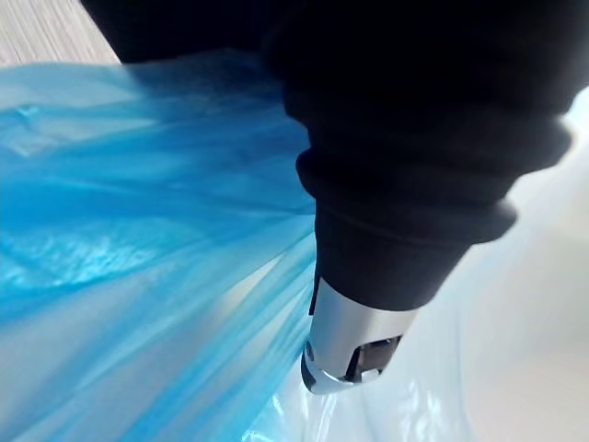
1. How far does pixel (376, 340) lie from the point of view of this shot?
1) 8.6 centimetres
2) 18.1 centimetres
2) 18.1 centimetres
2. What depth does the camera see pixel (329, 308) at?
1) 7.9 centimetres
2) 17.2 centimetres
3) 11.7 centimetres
2) 17.2 centimetres
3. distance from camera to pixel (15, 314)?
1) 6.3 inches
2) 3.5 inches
1) 6.3 inches
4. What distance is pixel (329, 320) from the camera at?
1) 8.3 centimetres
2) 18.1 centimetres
2) 18.1 centimetres
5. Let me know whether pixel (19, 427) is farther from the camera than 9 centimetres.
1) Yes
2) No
1) Yes
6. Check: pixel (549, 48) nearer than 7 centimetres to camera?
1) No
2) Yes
1) No
